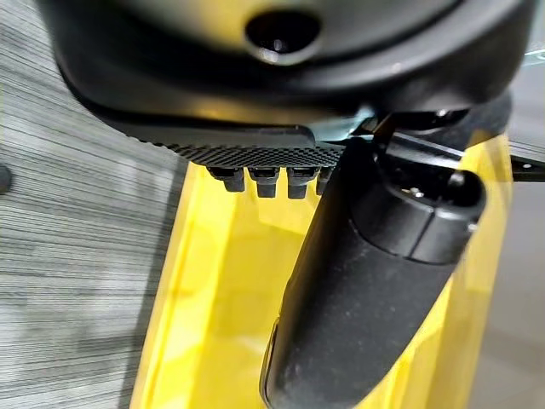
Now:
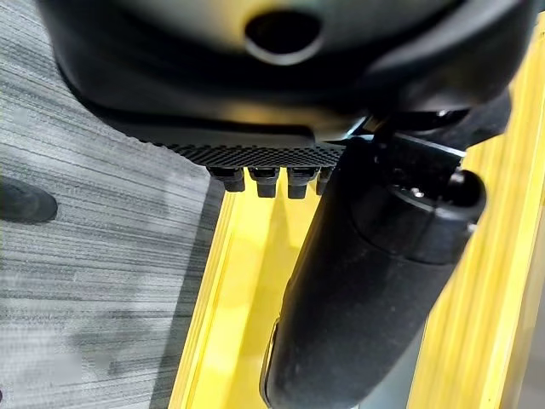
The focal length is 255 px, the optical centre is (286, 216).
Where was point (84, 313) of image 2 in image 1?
[48, 289]
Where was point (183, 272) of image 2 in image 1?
[153, 250]
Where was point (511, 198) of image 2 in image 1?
hidden
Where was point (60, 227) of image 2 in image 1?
[16, 199]
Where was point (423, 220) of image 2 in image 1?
on the gripper
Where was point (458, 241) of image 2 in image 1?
on the gripper
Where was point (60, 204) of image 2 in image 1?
[15, 175]
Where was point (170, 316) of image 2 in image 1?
[140, 295]
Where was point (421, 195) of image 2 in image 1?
on the gripper
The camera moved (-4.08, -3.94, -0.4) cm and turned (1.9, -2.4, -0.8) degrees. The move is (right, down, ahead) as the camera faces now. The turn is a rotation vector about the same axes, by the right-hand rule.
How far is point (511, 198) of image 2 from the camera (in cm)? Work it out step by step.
Match in image 1: hidden, so can't triangulate
Depth ≈ 20.3 cm
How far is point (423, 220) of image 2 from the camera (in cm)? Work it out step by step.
Match in image 1: it moves with the camera, so can't triangulate
Depth ≈ 5.8 cm
